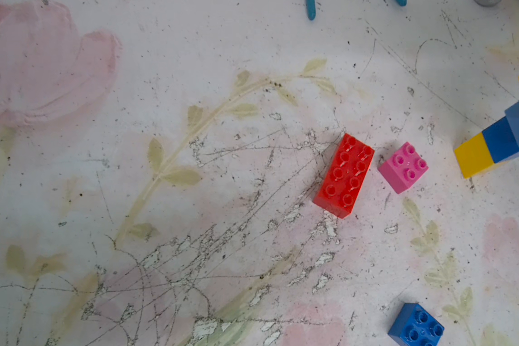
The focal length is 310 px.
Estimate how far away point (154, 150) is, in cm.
24.7
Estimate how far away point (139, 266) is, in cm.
22.7
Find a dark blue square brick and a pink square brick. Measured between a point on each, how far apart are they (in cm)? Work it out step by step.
Dark blue square brick: at (416, 330), depth ≈ 24.3 cm
Pink square brick: at (404, 168), depth ≈ 28.0 cm
Difference across the image ≈ 12.7 cm
Depth difference = 28.0 − 24.3 = 3.7 cm
Distance = √(difference across the image² + depth difference²) = √(12.7² + 3.7²) = 13.2 cm
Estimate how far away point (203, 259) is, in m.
0.24
